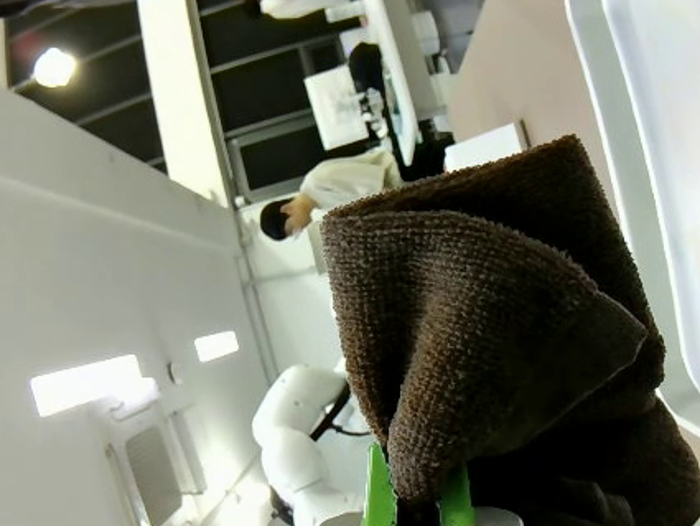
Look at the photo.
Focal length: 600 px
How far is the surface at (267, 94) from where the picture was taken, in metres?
Roughly 7.00 m from the viewpoint.

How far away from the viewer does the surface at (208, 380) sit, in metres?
Roughly 4.54 m.

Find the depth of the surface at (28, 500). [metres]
The surface at (28, 500) sits about 2.07 m away.

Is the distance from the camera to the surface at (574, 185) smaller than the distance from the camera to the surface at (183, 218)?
yep

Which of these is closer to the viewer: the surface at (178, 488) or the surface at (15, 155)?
I'd say the surface at (15, 155).

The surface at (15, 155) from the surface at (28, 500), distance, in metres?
It comes to 1.66 m.

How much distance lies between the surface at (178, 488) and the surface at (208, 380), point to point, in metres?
It's about 1.21 m.

